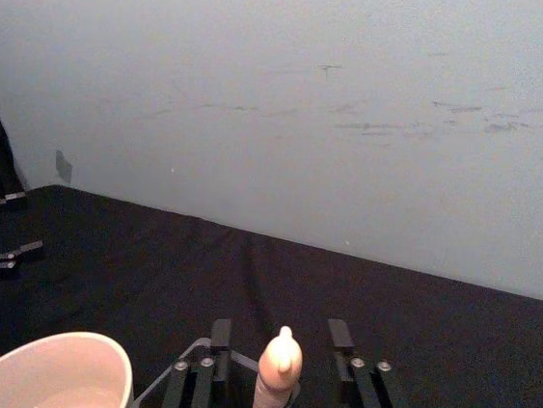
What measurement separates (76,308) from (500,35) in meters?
0.489

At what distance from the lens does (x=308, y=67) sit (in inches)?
15.71

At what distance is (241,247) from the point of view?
50.2 cm

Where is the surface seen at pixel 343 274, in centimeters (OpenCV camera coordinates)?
(8.1, 7.9, 42.7)

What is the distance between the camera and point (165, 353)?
350mm

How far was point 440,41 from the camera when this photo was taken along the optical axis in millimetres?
326

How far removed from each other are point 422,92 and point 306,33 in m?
0.129

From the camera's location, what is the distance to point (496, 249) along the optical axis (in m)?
0.375

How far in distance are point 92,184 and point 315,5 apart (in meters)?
0.569

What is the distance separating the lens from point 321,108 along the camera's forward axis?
1.350 ft

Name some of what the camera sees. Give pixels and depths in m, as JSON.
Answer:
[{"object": "cup", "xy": [43, 393], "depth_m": 0.283}]

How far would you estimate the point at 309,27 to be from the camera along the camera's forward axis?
38.1 cm

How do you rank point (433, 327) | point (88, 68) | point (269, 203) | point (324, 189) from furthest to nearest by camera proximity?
point (88, 68) > point (269, 203) > point (324, 189) > point (433, 327)

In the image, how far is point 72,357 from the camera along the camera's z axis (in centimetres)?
28.6

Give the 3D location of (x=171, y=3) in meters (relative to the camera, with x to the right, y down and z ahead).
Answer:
(-0.120, -0.241, 0.456)

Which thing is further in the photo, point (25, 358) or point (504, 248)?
point (504, 248)

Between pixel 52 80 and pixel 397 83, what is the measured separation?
598 millimetres

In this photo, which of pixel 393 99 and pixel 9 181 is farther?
pixel 9 181
